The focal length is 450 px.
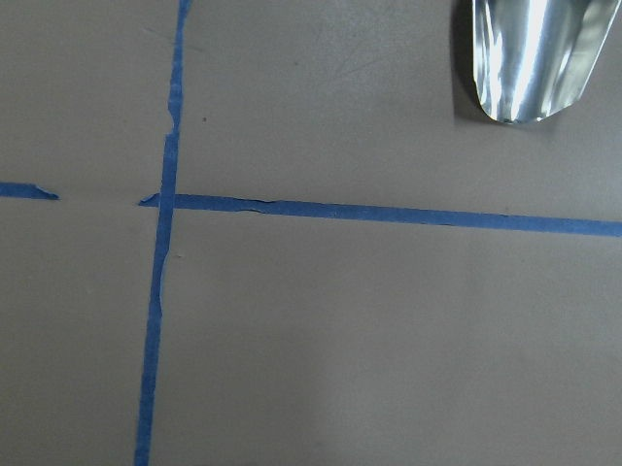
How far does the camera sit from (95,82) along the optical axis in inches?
12.30

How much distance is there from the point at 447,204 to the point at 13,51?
0.321 m

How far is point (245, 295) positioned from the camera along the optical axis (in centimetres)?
30.5

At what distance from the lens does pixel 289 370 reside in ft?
0.990

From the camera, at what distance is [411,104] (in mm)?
313

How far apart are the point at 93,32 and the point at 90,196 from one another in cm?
11.6

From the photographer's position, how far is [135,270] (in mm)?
305

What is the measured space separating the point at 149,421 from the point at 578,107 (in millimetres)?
366

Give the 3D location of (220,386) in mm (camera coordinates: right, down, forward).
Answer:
(-62, 104, 301)

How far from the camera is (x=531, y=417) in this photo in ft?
0.985

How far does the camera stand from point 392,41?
1.035 ft

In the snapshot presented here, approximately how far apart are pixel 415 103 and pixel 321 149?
0.241 feet

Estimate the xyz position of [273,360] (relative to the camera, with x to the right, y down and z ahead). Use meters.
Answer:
(-0.026, 0.087, 0.302)

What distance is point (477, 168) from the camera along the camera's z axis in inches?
12.22

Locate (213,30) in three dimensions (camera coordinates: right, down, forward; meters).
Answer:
(-0.069, -0.141, 0.315)

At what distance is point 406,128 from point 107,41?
218 mm

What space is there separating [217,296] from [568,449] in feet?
0.842

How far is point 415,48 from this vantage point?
31.5cm
